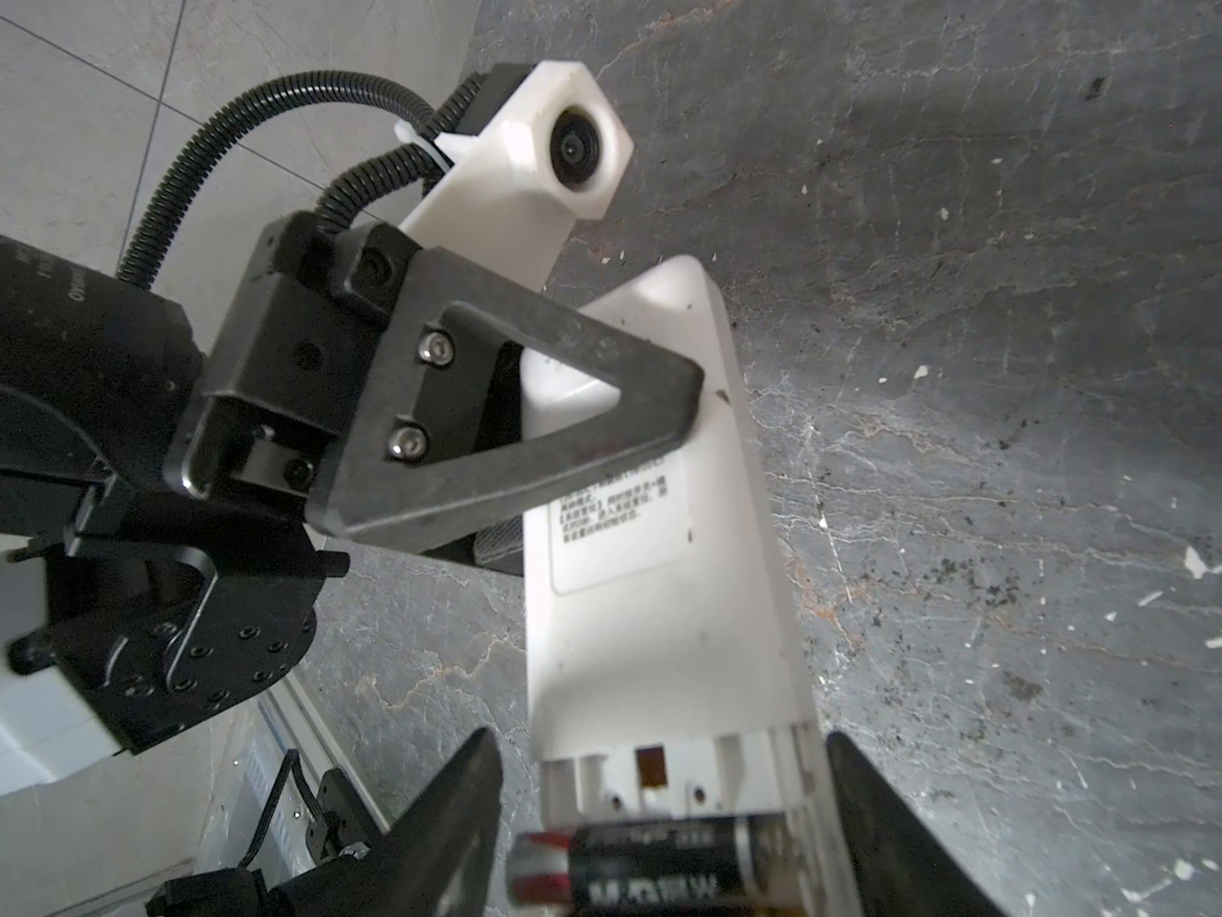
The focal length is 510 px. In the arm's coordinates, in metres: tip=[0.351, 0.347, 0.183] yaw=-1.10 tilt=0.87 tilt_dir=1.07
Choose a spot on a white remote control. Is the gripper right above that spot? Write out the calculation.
White remote control: pixel (657, 619)
Spot straight below the gripper: (655, 752)
Offset right in the image ≈ 0.006 m
Offset up in the image ≈ 0.023 m
Image right, in the arm's axes = (cos(yaw), sin(yaw)) = (cos(-1.10), sin(-1.10)) = (0.454, -0.891)
Image up, in the arm's axes = (-sin(yaw), cos(yaw)) = (0.891, 0.454)
Move = offset right · image right + offset up · image up = 0.006 · (0.454, -0.891) + 0.023 · (0.891, 0.454) = (0.023, 0.005) m
Target = tip + move = (0.351, 0.347) + (0.023, 0.005) = (0.374, 0.352) m
Distance to move = √(0.023² + 0.005²) = 0.024 m
Lined up (within 0.02 m)? 0.024 ≥ 0.02, so no
